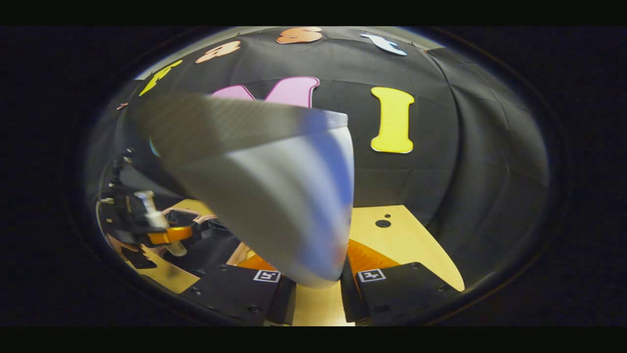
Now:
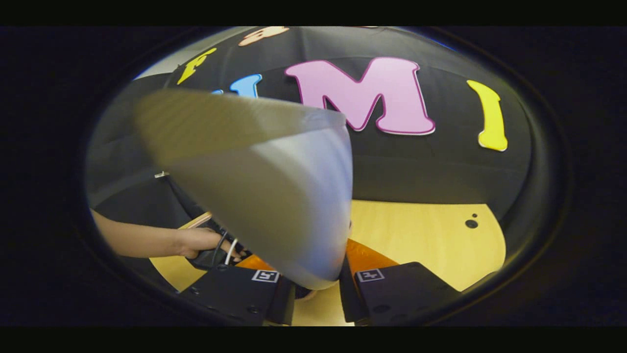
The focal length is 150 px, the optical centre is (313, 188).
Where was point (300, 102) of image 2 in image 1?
hidden
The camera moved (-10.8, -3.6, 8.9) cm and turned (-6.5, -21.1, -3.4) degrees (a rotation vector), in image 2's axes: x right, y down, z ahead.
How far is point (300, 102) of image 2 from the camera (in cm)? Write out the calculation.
In image 1: hidden, so can't triangulate
Depth by eye ~ 36.1 cm
